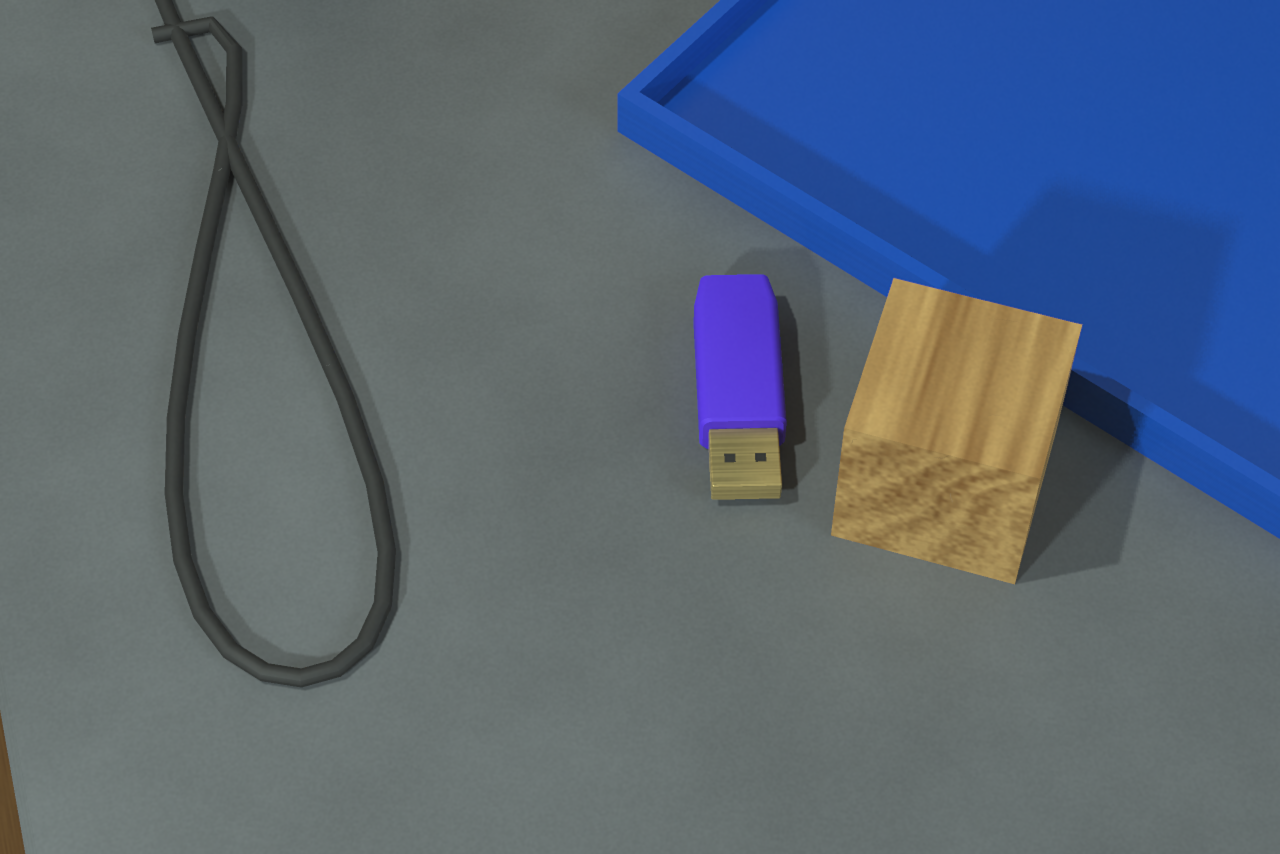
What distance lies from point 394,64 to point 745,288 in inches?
3.62

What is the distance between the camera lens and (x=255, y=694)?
0.41 meters

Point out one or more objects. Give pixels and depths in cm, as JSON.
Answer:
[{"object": "plug", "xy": [740, 385], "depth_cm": 43.4}]

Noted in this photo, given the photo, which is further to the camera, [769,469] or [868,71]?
[868,71]

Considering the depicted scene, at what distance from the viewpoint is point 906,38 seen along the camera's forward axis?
49.0 centimetres

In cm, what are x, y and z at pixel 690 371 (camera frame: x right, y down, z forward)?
(0.9, -1.0, 44.7)

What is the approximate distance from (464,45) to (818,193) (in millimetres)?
79

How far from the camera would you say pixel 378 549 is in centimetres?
42.3

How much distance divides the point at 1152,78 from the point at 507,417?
0.479 feet

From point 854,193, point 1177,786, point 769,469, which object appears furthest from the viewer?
point 854,193

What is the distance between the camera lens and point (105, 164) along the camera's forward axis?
0.47 metres

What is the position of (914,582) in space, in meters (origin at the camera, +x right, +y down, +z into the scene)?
(0.046, 0.026, 0.422)

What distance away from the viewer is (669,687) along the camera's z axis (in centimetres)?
41.1

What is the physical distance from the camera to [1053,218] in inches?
18.27

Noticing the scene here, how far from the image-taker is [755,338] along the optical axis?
17.33 inches

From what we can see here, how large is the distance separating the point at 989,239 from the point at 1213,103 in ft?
0.19

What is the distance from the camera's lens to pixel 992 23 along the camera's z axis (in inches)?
19.39

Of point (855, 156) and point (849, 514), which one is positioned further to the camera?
point (855, 156)
